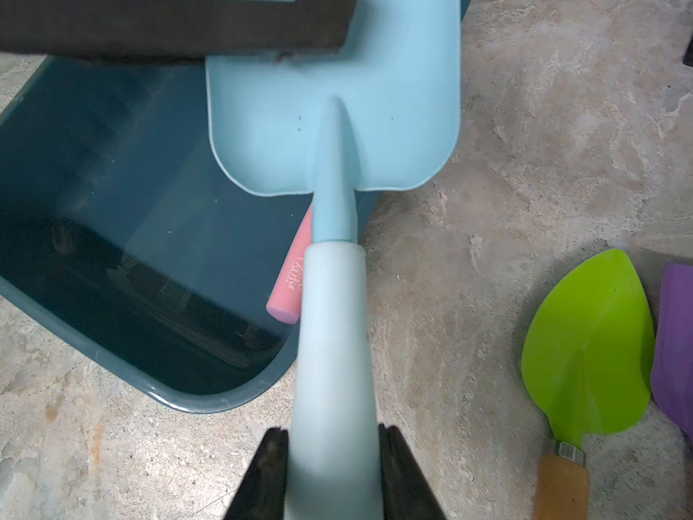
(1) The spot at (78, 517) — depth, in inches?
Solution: Roughly 8.0 inches from the viewpoint.
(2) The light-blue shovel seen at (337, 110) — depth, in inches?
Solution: Roughly 4.7 inches from the viewpoint.
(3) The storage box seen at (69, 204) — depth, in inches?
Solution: Roughly 9.9 inches from the viewpoint.
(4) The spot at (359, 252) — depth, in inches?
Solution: Roughly 3.9 inches from the viewpoint.
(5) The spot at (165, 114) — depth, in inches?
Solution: Roughly 10.9 inches from the viewpoint.
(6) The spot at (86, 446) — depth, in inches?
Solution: Roughly 8.4 inches from the viewpoint.
